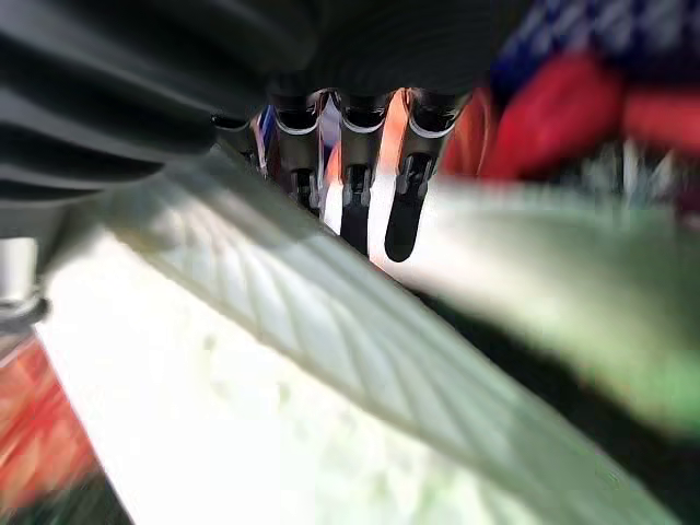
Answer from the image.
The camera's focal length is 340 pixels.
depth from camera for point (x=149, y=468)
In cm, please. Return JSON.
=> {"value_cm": 10.1}
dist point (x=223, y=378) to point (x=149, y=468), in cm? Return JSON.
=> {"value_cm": 3.5}
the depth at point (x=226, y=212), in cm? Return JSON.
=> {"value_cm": 10.9}
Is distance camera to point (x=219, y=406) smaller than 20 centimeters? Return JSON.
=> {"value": true}
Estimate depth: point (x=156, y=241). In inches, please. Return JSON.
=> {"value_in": 4.3}
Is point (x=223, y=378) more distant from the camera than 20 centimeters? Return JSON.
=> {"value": false}
